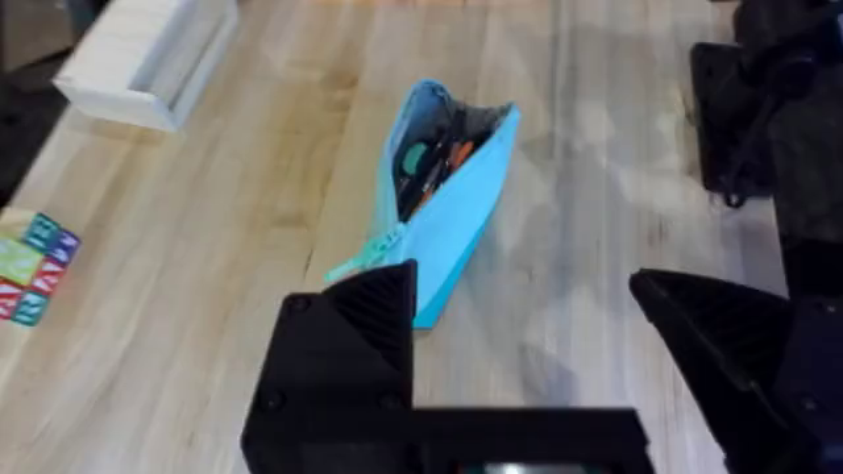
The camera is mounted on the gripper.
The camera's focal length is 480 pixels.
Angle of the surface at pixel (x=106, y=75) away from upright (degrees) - 89°
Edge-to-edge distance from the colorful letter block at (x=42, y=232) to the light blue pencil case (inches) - 10 inches
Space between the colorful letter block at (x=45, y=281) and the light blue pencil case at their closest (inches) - 11 inches
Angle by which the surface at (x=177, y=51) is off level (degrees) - 58°
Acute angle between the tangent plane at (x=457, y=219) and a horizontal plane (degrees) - 69°
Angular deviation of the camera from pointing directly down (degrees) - 26°
